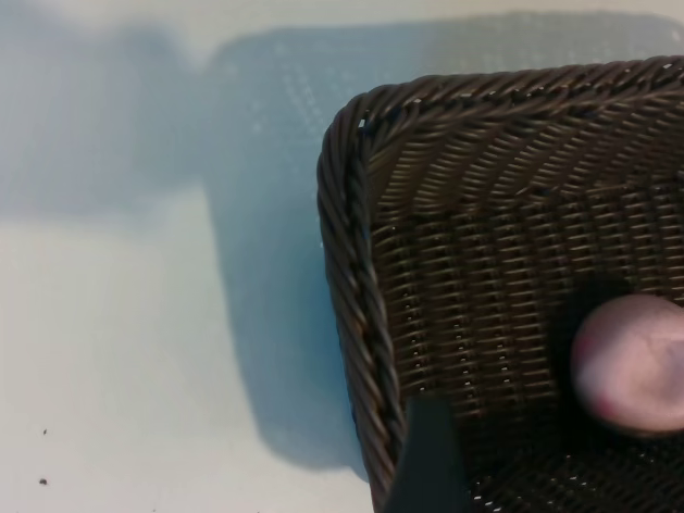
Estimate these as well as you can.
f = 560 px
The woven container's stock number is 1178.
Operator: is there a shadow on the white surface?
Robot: Yes, there is.
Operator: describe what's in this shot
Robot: A dark brown woven basket sits on a white surface with a pale pinkish round object inside it, and a blurry dark shape at the bottom edge.
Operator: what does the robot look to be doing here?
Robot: It seems to be picking up an item from a container or placing one in it.
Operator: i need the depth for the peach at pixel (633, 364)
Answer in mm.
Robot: 252
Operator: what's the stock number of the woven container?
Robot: Its stock number is 1178.
